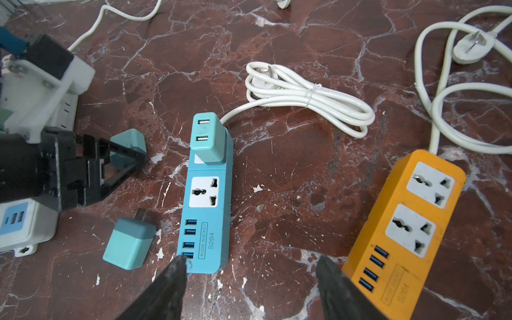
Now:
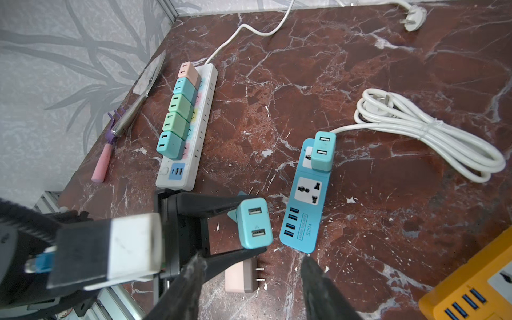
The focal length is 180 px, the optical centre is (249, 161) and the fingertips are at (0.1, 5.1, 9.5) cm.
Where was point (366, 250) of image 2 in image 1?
[281, 240]
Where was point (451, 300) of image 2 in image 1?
[362, 266]
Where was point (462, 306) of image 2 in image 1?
[371, 269]
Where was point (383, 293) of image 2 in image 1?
[306, 284]
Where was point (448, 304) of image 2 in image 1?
[361, 272]
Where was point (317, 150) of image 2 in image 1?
[196, 137]
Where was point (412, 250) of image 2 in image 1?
[323, 223]
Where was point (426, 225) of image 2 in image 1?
[329, 193]
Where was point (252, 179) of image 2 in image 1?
[141, 196]
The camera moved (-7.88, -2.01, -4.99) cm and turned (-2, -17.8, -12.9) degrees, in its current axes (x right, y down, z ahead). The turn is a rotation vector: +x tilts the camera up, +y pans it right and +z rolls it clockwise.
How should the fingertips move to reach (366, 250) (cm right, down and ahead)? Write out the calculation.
Same point in image 1: (281, 240)
Lens distortion: small
Corrected for the turn = (281, 240) rotated by (2, 17.8, 12.9) degrees = (322, 252)
Disparity in x = 322 − 366 = -44 px
Pixels from centre = 322 − 249 = 73 px
Depth = (focal length × move right − pixels from centre × move ahead) / disparity = (180 × (-7.88) − 73 × (-4.99)) / (-44) = (-1418.4 − (-364.27)) / (-44) = -1054.13 / (-44) = 24.0 cm
Right of the camera ≈ 15.6 cm
Down from the camera ≈ 11.1 cm
Offset = (right, down, depth) − fingertips = (15.6, 11.1, 24.0) − (0.1, 5.1, 9.5) = (15.5, 6.0, 14.5) cm
Is that point where the fingertips would close? no
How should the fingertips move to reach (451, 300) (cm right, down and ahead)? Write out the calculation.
Same point in image 1: (362, 266)
Lens distortion: small
Corrected for the turn = (362, 266) rotated by (2, 17.8, 12.9) degrees = (420, 320)
Disparity in x = 420 − 451 = -31 px
Pixels from centre = 420 − 249 = 171 px
Depth = (focal length × move right − pixels from centre × move ahead) / disparity = (180 × (-7.88) − 171 × (-4.99)) / (-31) = (-1418.4 − (-853.29)) / (-31) = -565.11 / (-31) = 18.2 cm
Right of the camera ≈ 20.4 cm
Down from the camera ≈ 13.1 cm
Offset = (right, down, depth) − fingertips = (20.4, 13.1, 18.2) − (0.1, 5.1, 9.5) = (20.3, 8.0, 8.7) cm
Is that point where the fingertips would close? no
